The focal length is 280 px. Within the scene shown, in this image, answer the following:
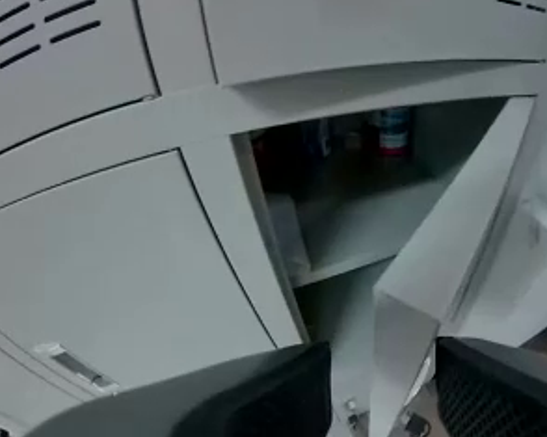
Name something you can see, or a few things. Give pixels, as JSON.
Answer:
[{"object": "open pale grey locker door", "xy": [456, 238]}]

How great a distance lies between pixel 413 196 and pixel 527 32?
0.284 meters

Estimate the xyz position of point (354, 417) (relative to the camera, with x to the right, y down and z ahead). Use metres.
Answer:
(0.165, 0.496, 0.601)

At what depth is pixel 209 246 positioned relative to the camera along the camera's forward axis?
21.7cm

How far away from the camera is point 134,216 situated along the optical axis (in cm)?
19.3

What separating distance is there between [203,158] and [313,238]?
22.5cm

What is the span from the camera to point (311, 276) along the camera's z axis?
335mm

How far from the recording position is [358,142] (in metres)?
0.501

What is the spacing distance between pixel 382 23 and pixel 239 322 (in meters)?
0.277

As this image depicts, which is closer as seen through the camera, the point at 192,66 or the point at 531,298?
the point at 192,66

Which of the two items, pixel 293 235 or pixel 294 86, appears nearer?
pixel 294 86

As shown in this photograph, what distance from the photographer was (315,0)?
4.88 inches

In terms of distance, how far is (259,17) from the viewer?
12.8 centimetres

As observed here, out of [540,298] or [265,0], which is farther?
[540,298]

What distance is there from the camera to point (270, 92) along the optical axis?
0.155m

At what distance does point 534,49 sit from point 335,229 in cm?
30.6

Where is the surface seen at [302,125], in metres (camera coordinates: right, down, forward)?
(0.045, -0.163, 0.487)

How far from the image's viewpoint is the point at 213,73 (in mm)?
146
